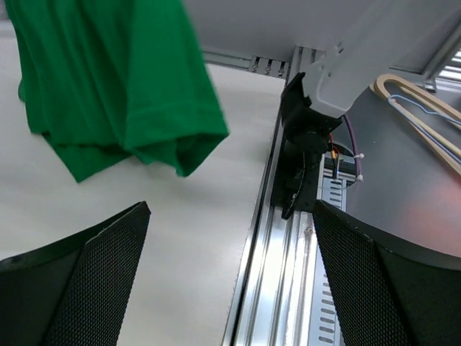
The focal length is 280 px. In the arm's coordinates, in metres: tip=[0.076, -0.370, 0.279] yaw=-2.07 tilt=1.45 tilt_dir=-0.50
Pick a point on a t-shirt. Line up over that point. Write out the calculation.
T-shirt: pixel (132, 111)
Going straight down, the gripper lands at: (222, 294)
Error right in the picture ≈ -0.063 m
Error up in the picture ≈ 0.069 m
Picture right, in the arm's axes = (cos(yaw), sin(yaw)) = (cos(-2.07), sin(-2.07)) = (-0.479, -0.878)
Picture up, in the arm's axes = (-sin(yaw), cos(yaw)) = (0.878, -0.479)
Move = error right × picture right + error up × picture up = -0.063 × (-0.479, -0.878) + 0.069 × (0.878, -0.479) = (0.091, 0.022) m
New position = tip + move = (0.076, -0.370) + (0.091, 0.022) = (0.167, -0.348) m
Length of the move = √(0.091² + 0.022²) = 0.094 m
Lined up already (within 0.02 m)? 0.094 ≥ 0.02, so no
